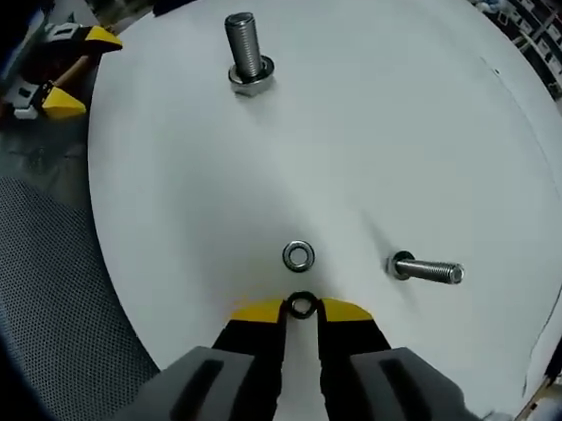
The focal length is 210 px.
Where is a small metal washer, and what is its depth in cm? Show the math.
Position in the image: (296, 244)
Edge pixels: (283, 257), (314, 257)
Span in the image = 314 - 283 = 31 px
Actual span ≈ 1.9 cm
Distance from the camera = focal length · actual span / span in the image = 210 · 1.9 / 31 = 12.9 cm
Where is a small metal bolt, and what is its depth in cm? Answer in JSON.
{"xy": [403, 266], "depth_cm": 10.9}
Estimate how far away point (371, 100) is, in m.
0.149
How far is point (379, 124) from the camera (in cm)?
14.4
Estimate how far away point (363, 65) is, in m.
0.157
